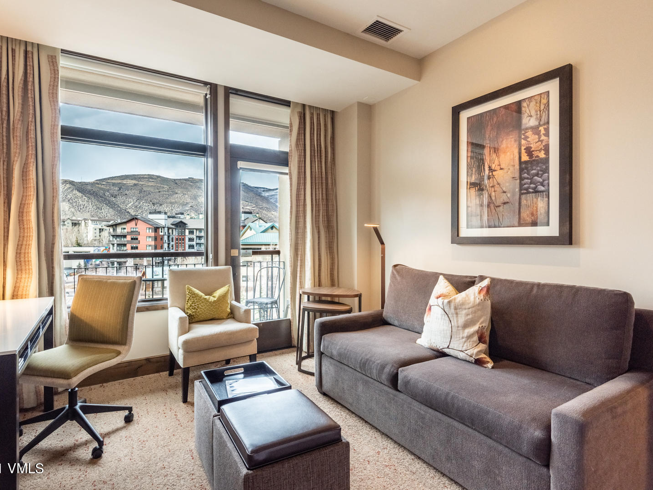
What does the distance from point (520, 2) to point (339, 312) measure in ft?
8.72

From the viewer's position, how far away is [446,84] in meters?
3.06

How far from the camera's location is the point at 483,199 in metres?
2.73

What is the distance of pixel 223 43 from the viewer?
265 cm

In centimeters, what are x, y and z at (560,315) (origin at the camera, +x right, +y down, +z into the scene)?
(123, 37, 193)

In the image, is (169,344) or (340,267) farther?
(340,267)

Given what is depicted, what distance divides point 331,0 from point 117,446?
313 centimetres

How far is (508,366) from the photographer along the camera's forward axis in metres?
2.03

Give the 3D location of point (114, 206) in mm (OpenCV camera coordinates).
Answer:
(-1868, -339, 3194)

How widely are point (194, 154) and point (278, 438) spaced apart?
2893 mm

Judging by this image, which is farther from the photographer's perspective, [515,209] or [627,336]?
[515,209]

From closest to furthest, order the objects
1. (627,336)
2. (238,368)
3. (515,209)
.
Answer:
(627,336), (238,368), (515,209)

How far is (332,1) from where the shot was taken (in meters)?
2.50

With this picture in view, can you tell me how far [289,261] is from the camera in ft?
12.9

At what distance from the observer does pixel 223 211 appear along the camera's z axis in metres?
3.59

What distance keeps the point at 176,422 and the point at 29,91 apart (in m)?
2.63

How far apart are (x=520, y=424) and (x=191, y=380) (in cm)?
256

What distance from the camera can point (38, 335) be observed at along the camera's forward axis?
1986 mm

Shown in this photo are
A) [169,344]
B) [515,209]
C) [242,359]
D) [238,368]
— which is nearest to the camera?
[238,368]

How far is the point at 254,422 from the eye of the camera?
1442 millimetres

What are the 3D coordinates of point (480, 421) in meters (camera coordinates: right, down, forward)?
(0.67, 0.77, 1.60)

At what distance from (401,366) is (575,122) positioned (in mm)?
1825
